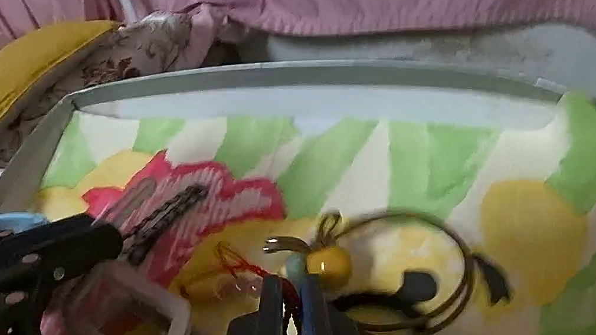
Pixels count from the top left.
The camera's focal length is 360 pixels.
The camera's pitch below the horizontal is 47 degrees.
